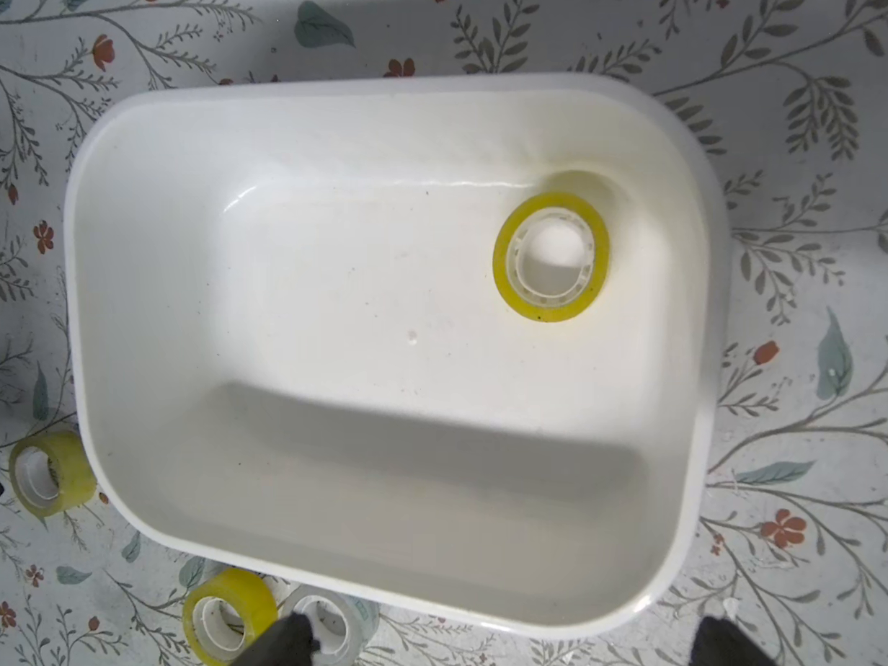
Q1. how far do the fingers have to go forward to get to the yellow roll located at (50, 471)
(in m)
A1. Roughly 0.177 m.

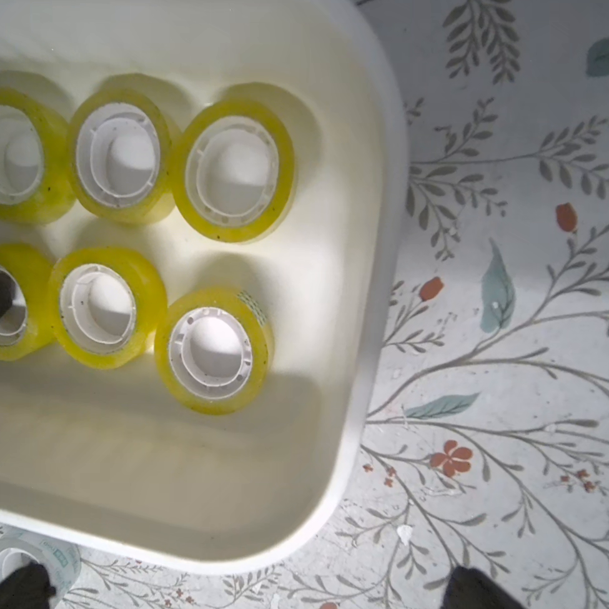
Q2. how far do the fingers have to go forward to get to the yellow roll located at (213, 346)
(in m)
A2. Roughly 0.107 m.

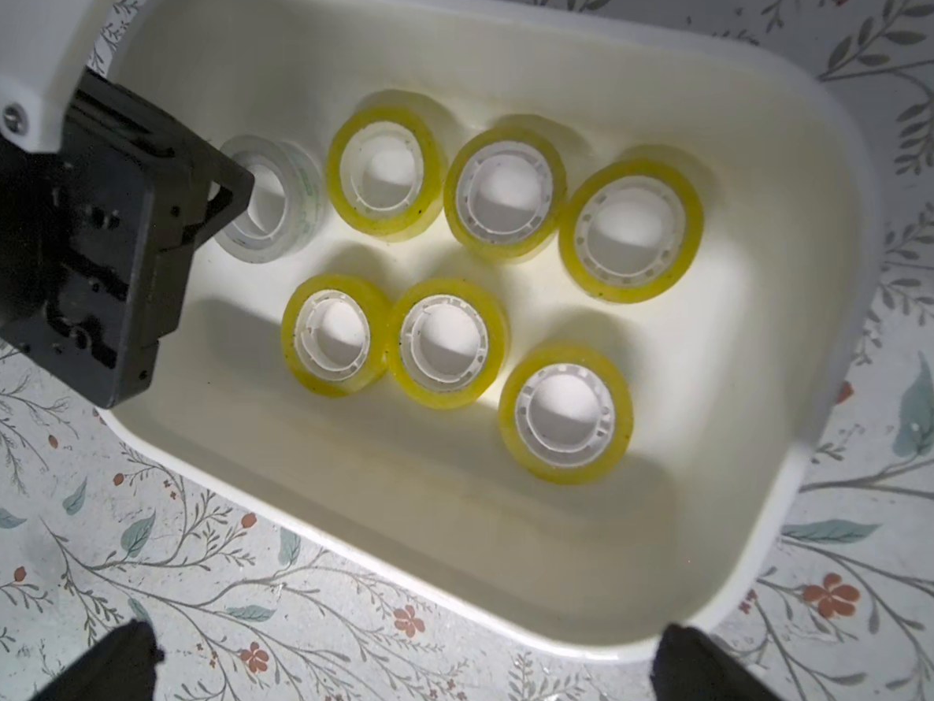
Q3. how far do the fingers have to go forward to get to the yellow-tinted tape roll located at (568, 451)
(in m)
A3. Roughly 0.104 m.

